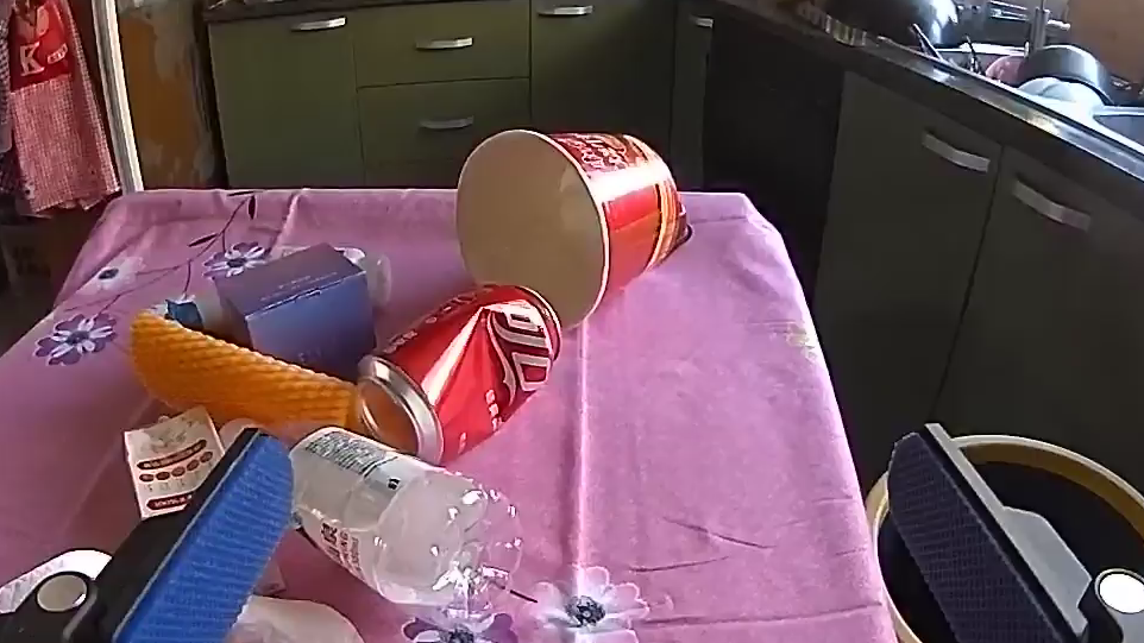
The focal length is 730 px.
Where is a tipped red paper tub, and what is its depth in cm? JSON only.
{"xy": [576, 221], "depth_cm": 43.9}
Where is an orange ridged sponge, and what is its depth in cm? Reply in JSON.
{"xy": [243, 376], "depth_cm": 34.0}
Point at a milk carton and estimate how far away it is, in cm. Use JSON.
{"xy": [171, 459], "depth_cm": 31.4}
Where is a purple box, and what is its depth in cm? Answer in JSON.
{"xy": [302, 298], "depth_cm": 37.8}
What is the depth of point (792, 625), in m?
0.27
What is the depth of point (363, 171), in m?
1.96
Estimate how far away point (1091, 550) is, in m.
0.37
